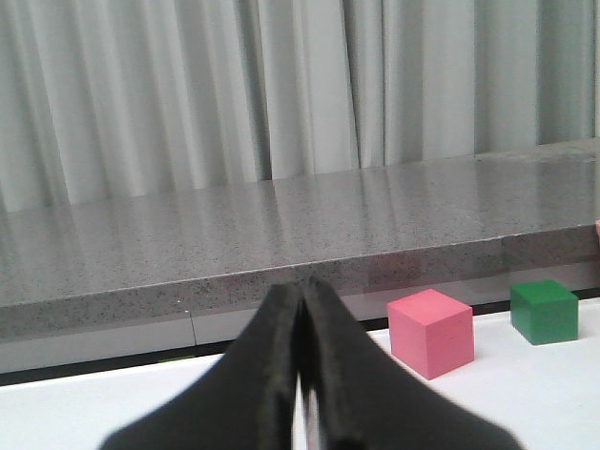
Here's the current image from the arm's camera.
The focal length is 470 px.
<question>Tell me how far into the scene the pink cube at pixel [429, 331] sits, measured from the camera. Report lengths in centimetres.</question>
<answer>~45.9 cm.</answer>
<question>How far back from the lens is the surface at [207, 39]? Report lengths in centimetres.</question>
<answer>~112.5 cm.</answer>
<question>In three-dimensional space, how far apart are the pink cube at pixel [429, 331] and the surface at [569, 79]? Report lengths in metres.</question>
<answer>~1.019 m.</answer>
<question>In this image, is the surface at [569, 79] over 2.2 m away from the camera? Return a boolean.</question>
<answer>False</answer>
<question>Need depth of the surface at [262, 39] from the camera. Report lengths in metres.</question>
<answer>~1.096 m.</answer>
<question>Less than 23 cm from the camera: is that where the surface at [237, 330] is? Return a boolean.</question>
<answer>False</answer>
